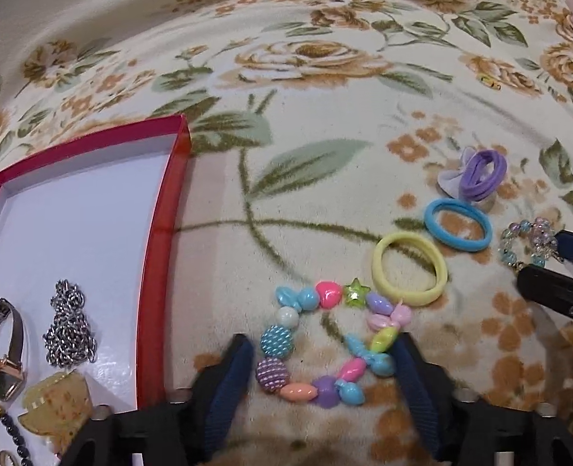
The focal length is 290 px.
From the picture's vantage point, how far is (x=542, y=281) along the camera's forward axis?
100mm

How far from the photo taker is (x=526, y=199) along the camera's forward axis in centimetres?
15.3

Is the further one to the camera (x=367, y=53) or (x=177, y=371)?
(x=367, y=53)

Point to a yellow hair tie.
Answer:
(410, 275)

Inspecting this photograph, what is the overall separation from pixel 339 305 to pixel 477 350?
6.8 cm

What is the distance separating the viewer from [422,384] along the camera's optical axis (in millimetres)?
75

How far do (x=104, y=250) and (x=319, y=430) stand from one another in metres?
0.147

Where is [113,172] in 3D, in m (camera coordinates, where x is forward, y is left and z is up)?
(0.181, 0.126, 0.046)

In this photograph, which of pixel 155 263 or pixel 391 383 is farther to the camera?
pixel 155 263

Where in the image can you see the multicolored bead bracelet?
(332, 343)

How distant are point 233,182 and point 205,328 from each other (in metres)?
0.088

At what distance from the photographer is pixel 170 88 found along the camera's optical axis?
0.789 ft

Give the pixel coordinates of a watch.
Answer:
[3, 353]

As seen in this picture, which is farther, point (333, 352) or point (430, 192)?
point (430, 192)

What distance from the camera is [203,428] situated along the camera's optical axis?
65 mm

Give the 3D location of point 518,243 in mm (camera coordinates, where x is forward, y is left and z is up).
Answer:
(133, -138, -2)

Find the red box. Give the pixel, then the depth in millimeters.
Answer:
[163, 207], 136 millimeters

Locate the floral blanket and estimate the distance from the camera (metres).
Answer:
[318,84], 0.222 metres

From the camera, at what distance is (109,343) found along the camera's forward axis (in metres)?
0.118

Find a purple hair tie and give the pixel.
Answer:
(480, 174)

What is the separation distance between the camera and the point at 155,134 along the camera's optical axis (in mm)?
179

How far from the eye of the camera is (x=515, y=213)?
5.77 inches
